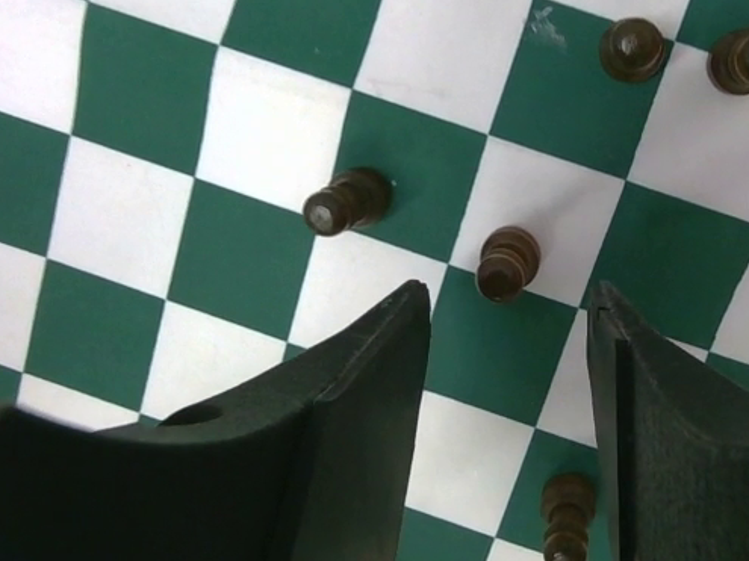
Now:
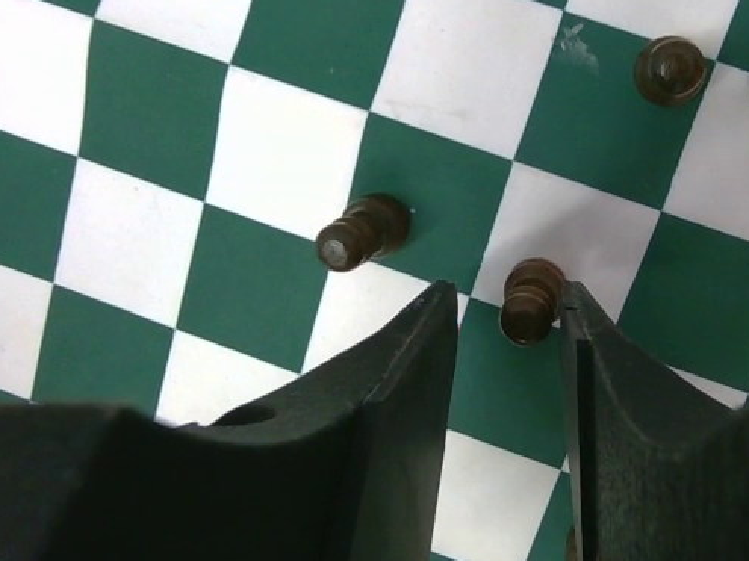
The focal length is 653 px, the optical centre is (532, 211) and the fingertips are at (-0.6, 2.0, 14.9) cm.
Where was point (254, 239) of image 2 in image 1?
[243, 212]
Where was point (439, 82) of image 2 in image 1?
[418, 61]
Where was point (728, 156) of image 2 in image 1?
[686, 129]
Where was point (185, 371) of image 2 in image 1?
[175, 340]
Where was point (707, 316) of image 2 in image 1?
[669, 278]
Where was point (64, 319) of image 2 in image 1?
[57, 293]
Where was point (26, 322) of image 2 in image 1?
[19, 296]
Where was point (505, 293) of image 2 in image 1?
[481, 256]
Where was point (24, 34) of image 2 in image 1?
[20, 16]
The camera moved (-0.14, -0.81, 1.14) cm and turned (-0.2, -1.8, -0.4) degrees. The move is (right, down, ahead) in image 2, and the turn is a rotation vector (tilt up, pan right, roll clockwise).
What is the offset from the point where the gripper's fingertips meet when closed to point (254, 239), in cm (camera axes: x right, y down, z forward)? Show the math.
Match in image 1: (243, 212)
Lens distortion: small
Corrected for the turn = (243, 212) rotated by (0.2, 1.8, 0.4) degrees = (267, 208)
Disparity in y = 208 - 239 = -31 px
Pixels from centre = 208 - 211 = -3 px
Depth = (focal length * move down - pixels from centre * move ahead) / disparity = (653 * (-0.81) - (-3) * 1.14) / (-31) = (-528.93 - (-3.42)) / (-31) = -525.51 / (-31) = 17.0 cm
Right of the camera = (x - centre x) * depth / focal length = (254 - 532) * 17.0 / 653 = -7.2 cm
Down from the camera = (y - centre y) * depth / focal length = (239 - 211) * 17.0 / 653 = 0.7 cm
From the fingertips = (right, down, depth) - fingertips = (-7.2, 0.7, 17.0) - (-0.6, 2.0, 14.9) = (-6.6, -1.3, 2.1) cm
Is that point where the fingertips would close? no
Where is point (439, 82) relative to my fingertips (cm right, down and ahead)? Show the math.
Match in image 1: (418, 61)
Lens distortion: small
Corrected for the turn = (418, 61) rotated by (0.2, 1.8, 0.4) degrees = (440, 59)
Disparity in y = 59 - 82 = -23 px
Pixels from centre = 59 - 211 = -152 px
Depth = (focal length * move down - pixels from centre * move ahead) / disparity = (653 * (-0.81) - (-152) * 1.14) / (-23) = (-528.93 - (-173.28)) / (-23) = -355.65 / (-23) = 15.5 cm
Right of the camera = (x - centre x) * depth / focal length = (439 - 532) * 15.5 / 653 = -2.2 cm
Down from the camera = (y - centre y) * depth / focal length = (82 - 211) * 15.5 / 653 = -3.1 cm
From the fingertips = (right, down, depth) - fingertips = (-2.2, -3.1, 15.5) - (-0.6, 2.0, 14.9) = (-1.6, -5.1, 0.6) cm
Is that point where the fingertips would close? no
